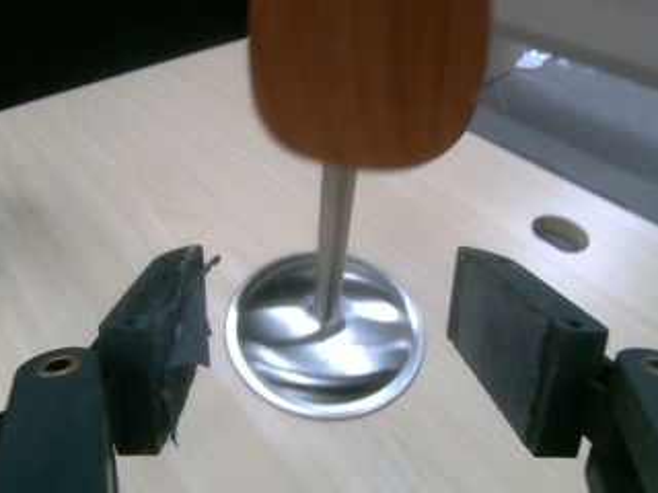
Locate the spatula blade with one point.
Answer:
(367,77)

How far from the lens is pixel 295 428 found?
286mm

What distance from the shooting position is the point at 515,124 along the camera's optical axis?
6.236 feet

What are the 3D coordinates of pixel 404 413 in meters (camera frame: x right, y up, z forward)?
(0.049, -0.111, 0.301)

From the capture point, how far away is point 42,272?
35.0cm

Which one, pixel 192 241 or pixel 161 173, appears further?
pixel 161 173

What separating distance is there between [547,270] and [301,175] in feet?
0.800

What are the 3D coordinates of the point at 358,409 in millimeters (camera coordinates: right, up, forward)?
(19, -107, 296)

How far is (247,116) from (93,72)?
373mm

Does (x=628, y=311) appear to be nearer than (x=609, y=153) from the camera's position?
Yes

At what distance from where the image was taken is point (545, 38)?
61.65 inches

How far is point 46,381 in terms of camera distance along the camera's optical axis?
58mm

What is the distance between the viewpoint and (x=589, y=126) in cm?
192.8

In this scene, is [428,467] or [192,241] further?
[192,241]

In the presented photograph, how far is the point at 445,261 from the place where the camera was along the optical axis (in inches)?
15.61

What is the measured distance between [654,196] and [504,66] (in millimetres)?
874

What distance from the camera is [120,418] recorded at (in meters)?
0.068

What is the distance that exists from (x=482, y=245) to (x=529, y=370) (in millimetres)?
353
